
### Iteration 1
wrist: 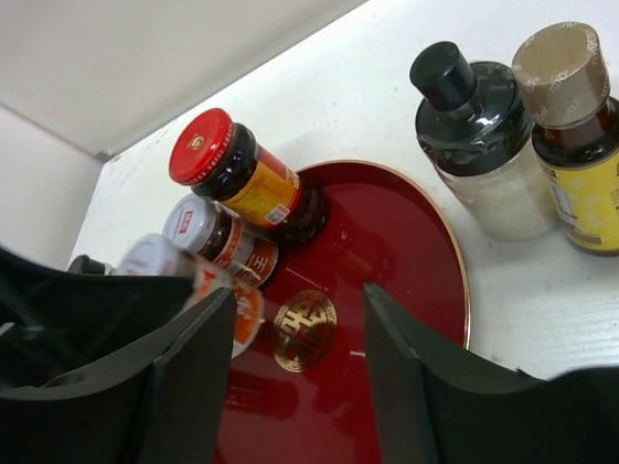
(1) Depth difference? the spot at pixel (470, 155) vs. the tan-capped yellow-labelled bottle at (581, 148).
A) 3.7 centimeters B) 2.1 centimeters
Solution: A
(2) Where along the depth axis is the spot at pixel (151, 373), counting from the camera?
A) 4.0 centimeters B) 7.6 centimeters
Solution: B
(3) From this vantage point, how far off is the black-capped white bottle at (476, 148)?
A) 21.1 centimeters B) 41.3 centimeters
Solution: A
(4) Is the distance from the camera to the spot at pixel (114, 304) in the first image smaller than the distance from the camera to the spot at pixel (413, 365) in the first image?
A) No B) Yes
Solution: A

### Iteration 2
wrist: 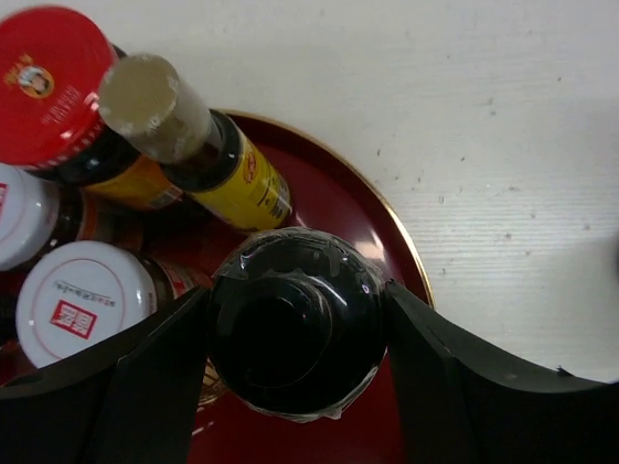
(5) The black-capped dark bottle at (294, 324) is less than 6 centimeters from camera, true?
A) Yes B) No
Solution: B

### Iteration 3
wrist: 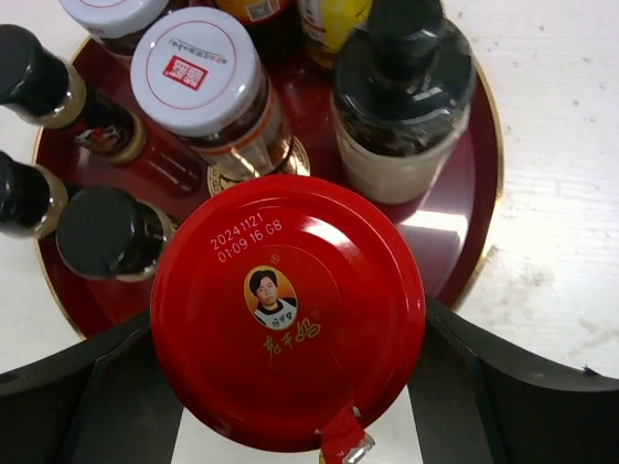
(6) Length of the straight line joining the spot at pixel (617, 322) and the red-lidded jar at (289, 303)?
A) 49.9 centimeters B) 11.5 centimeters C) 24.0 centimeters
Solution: C
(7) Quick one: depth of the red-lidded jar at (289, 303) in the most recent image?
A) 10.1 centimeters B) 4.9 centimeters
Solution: A
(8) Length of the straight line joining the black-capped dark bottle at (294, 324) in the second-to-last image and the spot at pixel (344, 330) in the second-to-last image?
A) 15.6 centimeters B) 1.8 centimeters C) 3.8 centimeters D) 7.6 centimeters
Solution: B
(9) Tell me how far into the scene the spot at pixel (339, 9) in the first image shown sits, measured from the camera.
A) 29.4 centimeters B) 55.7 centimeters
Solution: B
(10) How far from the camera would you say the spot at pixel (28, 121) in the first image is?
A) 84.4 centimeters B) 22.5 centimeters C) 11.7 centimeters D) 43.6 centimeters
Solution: A
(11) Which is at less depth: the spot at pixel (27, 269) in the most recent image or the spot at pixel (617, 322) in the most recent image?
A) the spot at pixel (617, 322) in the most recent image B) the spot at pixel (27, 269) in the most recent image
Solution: A
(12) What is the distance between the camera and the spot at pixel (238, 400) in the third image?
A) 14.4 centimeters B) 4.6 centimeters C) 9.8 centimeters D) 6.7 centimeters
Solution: C
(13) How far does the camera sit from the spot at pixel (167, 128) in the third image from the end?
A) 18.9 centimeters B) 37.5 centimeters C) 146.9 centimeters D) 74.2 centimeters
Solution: D
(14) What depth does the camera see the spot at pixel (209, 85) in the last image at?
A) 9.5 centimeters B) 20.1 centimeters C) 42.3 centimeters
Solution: B
